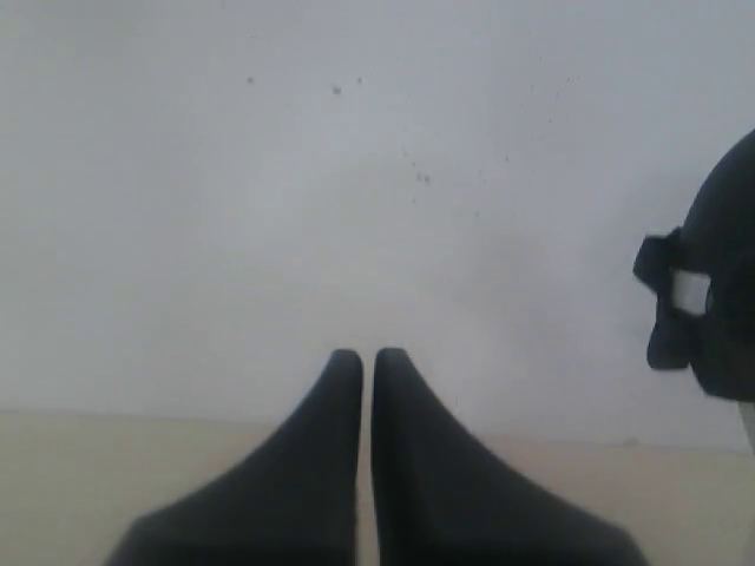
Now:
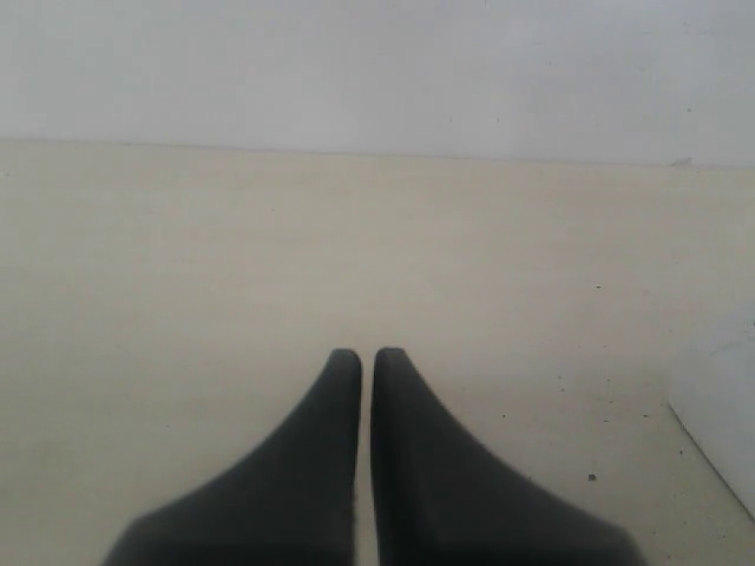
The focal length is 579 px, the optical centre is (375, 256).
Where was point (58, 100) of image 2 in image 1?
[51, 387]
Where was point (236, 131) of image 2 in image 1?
[216, 415]
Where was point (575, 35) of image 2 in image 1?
[521, 339]
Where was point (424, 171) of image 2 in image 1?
hidden
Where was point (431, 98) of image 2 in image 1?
hidden
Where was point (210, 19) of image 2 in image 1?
[206, 320]
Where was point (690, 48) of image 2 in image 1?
[622, 351]
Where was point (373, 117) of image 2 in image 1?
hidden
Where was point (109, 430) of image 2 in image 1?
out of view
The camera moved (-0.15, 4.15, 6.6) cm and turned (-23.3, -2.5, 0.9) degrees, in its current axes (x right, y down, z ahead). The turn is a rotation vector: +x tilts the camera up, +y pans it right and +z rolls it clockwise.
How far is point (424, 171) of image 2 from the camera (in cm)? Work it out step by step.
In image 1: hidden, so can't triangulate
Depth: about 63.9 cm
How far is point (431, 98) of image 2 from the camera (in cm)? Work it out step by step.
In image 1: hidden, so can't triangulate
Depth: about 63.5 cm
